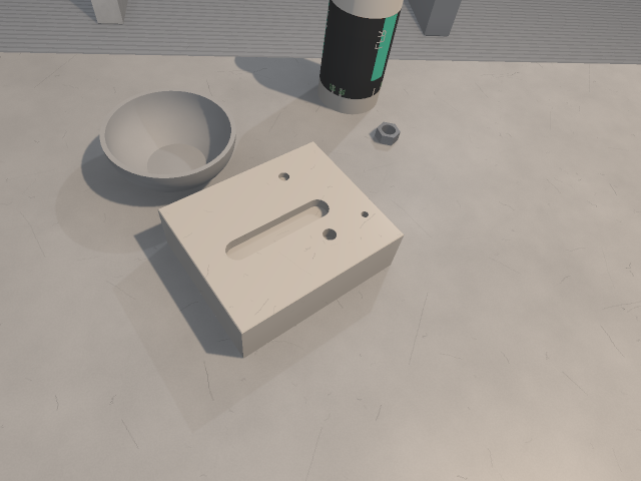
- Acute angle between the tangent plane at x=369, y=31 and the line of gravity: 0 degrees
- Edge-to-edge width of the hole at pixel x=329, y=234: 0.8 centimeters
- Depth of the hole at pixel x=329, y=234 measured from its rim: 0.8 centimeters
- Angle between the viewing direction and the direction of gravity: 35 degrees
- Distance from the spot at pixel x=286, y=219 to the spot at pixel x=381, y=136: 12.4 centimeters
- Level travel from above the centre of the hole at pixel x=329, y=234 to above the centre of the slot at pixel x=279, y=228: 2.8 centimeters
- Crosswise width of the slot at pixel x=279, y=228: 1.3 centimeters
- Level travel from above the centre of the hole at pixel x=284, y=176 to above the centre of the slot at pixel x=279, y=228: 3.9 centimeters
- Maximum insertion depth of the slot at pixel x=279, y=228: 0.7 centimeters
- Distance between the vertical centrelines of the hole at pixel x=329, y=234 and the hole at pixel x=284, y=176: 4.9 centimeters
